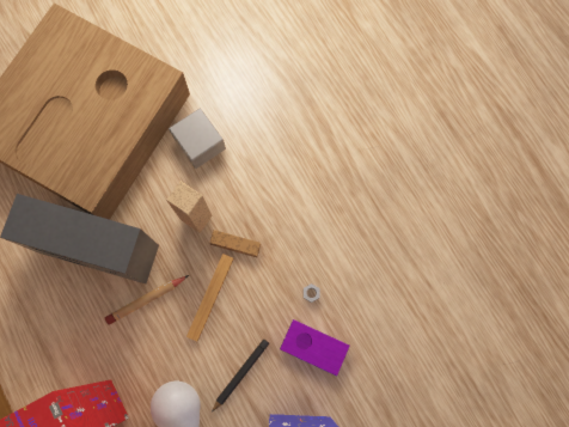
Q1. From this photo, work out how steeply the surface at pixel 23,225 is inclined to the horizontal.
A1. 0°

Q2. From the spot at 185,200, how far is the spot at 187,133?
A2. 12.0 cm

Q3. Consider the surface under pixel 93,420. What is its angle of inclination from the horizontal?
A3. 90°

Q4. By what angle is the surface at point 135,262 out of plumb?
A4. 0°

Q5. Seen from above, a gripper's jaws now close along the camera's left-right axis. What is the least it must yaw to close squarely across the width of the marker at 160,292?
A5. 55°

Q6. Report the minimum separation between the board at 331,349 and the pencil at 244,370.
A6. 1.3 cm

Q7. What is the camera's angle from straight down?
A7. 13°

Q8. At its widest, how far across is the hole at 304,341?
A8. 1.9 cm

